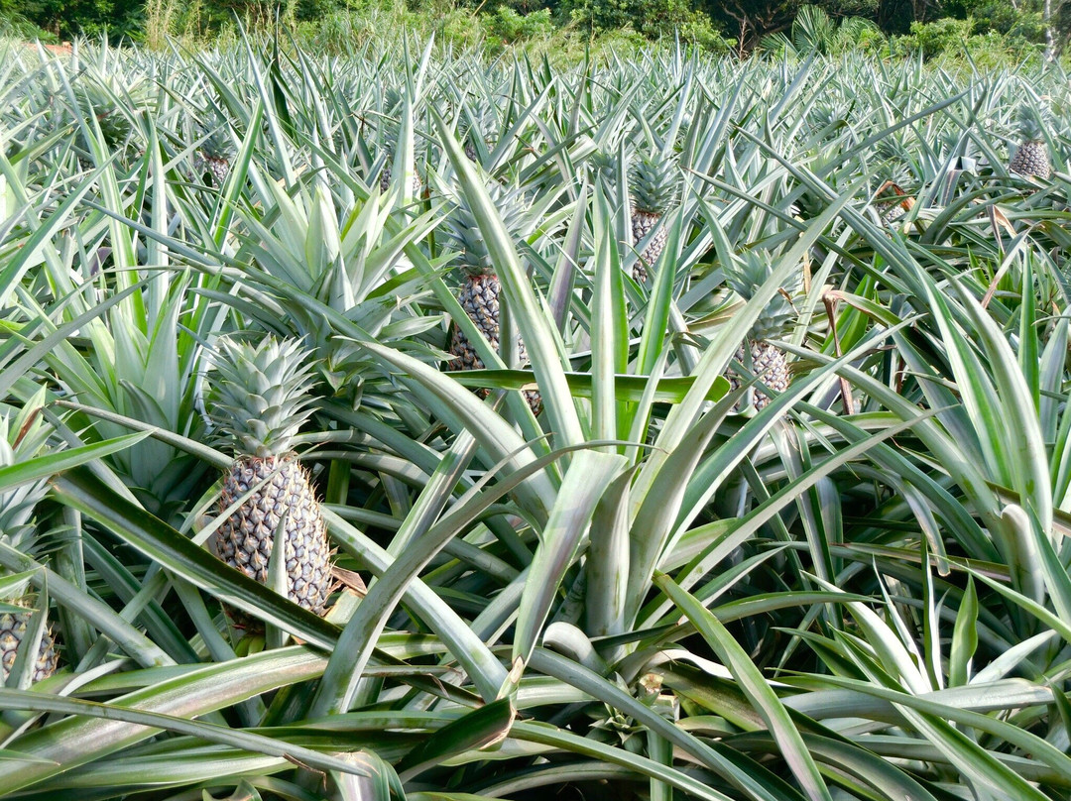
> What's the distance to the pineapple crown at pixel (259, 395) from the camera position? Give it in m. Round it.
About 1.23 m.
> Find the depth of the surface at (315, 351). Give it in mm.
About 1524 mm.
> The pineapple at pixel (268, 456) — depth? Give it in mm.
About 1250 mm.
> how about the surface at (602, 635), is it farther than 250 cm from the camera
No.
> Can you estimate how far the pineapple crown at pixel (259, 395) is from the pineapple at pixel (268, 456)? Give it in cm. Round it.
About 7 cm.
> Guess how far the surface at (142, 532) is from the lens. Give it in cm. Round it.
About 116 cm.
